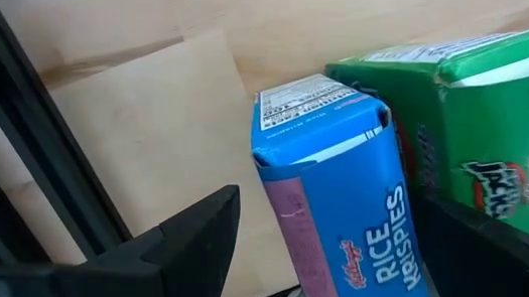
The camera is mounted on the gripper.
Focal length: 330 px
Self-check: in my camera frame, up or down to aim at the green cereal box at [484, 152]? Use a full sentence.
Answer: Aiming the end effector at the green cereal box at [484, 152] requires, in the camera image, a move up.
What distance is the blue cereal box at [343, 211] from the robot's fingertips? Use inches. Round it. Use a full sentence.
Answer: The distance from the fingertips to the blue cereal box at [343, 211] is 1 inch.
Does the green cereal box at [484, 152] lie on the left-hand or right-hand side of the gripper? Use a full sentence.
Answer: To line up with the green cereal box at [484, 152], the gripper must shift right.
